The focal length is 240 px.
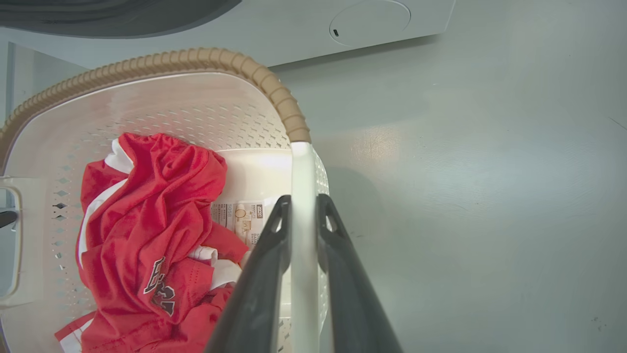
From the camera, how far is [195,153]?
20.9 centimetres

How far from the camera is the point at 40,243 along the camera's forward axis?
20.6 cm

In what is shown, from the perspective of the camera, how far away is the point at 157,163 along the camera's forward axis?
0.205 metres

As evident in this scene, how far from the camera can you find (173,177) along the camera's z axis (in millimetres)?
205

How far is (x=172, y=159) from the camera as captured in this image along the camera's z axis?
20.6 centimetres

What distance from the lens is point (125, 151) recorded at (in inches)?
8.09

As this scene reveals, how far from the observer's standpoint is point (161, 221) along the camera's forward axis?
0.641ft

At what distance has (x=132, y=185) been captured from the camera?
0.204 meters
